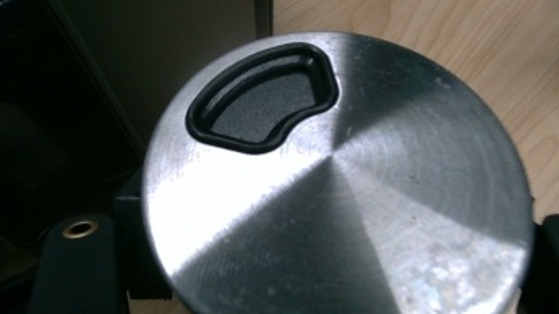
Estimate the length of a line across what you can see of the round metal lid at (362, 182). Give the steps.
True size ≈ 7.7 cm
Edge pixels: (143, 182), (527, 182)
Size in the image = 527 − 143 = 384 px
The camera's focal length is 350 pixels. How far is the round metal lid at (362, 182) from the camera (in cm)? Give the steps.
Distance from the camera = focal length × true size ÷ size in the image = 350 × 7.7 ÷ 384 = 7.0 cm
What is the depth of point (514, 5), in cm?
23.4
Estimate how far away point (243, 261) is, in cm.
6.4
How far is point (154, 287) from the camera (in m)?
0.077
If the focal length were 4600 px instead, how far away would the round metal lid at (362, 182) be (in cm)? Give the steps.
Distance from the camera = focal length × true size ÷ size in the image = 4600 × 7.7 ÷ 384 = 92.2 cm
